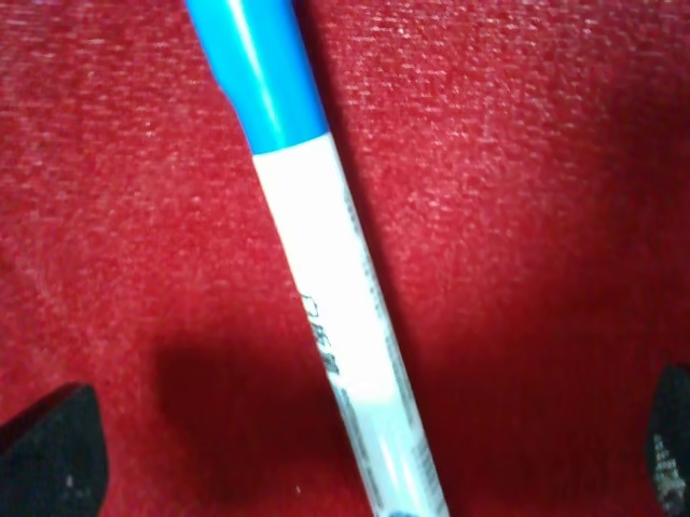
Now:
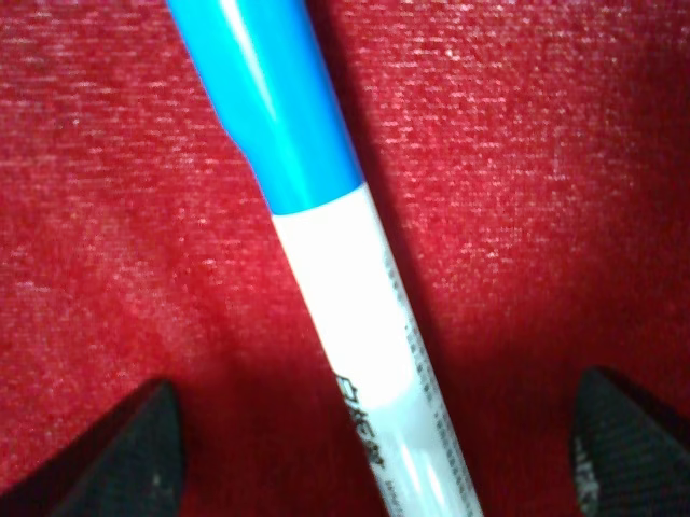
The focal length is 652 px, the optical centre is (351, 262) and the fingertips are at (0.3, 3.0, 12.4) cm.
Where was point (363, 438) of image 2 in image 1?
[322, 351]
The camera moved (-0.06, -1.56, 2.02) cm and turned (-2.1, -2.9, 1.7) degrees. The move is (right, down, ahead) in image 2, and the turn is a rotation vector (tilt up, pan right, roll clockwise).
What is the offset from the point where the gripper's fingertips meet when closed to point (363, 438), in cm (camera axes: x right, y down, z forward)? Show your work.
In image 1: (322, 351)
Lens distortion: small
Corrected for the turn = (322, 351) rotated by (2.1, 2.9, -1.7) degrees = (357, 327)
Shift in y = 327 - 438 = -111 px
Pixels from centre = 327 - 262 = 65 px
Depth = (focal length · move down - pixels from centre · move ahead) / shift = (652 · (-1.56) - 65 · 2.02) / (-111) = (-1017.12 - 131.3) / (-111) = -1148.42 / (-111) = 10.3 cm
Right of the camera = (x - centre x) · depth / focal length = (363 - 351) · 10.3 / 652 = 0.2 cm
Down from the camera = (y - centre y) · depth / focal length = (438 - 262) · 10.3 / 652 = 2.8 cm
From the fingertips = (right, down, depth) - fingertips = (0.2, 2.8, 10.3) - (0.3, 3.0, 12.4) = (-0.1, -0.2, -2.1) cm
Between the fingers? yes
